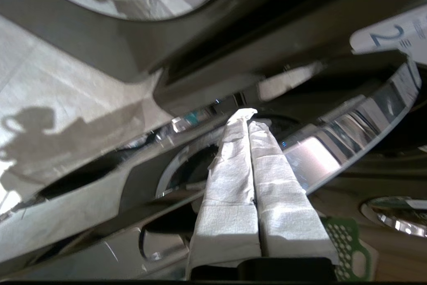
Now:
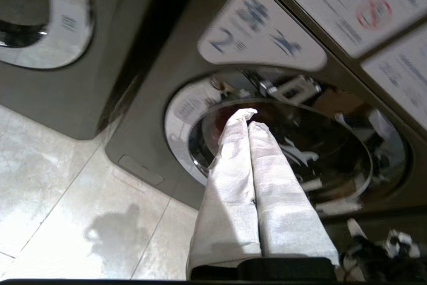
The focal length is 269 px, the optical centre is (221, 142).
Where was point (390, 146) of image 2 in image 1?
out of view
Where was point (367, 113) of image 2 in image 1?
out of view
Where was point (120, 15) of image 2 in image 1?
out of view
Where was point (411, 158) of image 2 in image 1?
out of view
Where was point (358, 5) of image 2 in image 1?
out of view
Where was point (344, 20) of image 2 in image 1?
out of view
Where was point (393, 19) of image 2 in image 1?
out of view
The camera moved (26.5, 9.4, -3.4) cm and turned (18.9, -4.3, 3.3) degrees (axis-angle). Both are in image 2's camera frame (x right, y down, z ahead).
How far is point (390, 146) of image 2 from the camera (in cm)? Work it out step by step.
Match in image 1: out of view, so can't triangulate
Estimated depth ≈ 46.1 cm
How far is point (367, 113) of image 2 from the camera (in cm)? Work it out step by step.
Match in image 1: out of view, so can't triangulate
Estimated depth ≈ 41.3 cm
